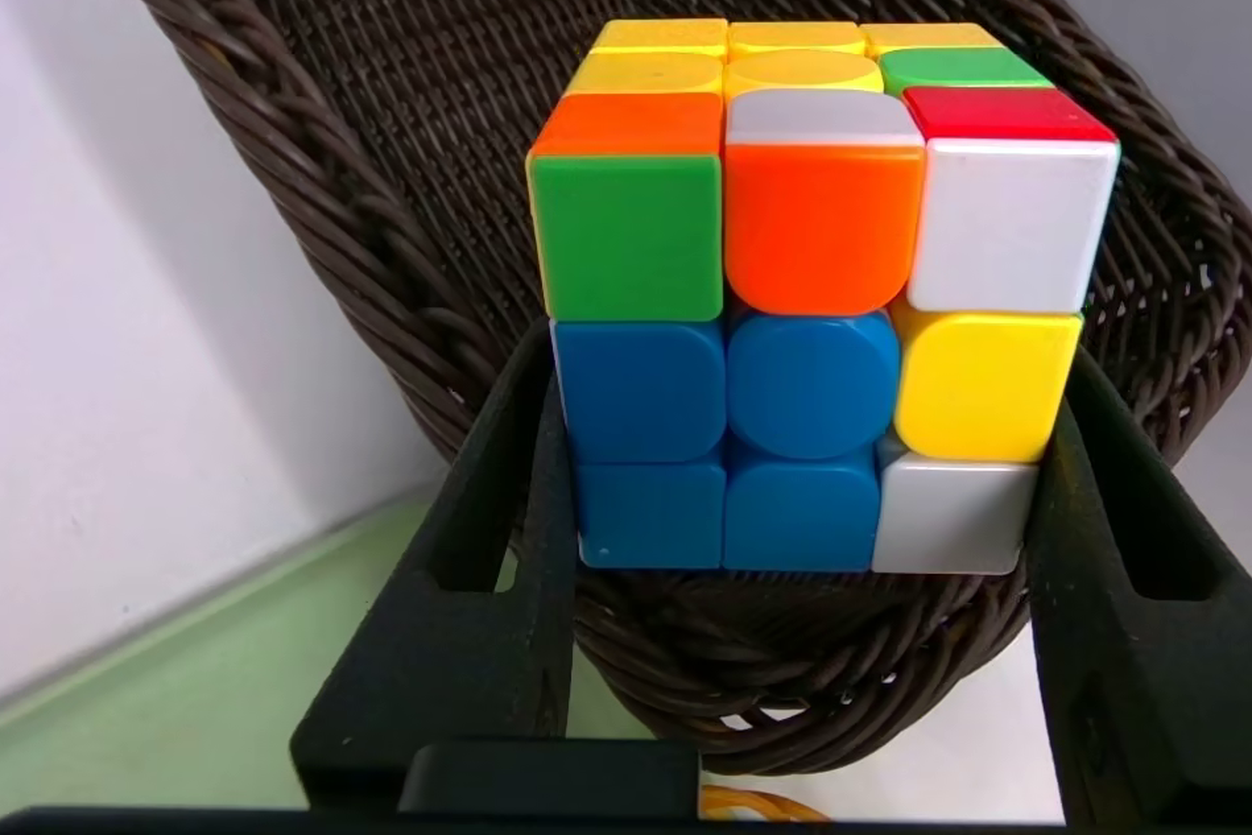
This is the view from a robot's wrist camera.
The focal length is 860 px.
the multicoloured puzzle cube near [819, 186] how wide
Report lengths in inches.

Approximately 2.4 in.

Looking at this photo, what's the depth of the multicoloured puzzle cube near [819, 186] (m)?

I'd say 0.088 m.

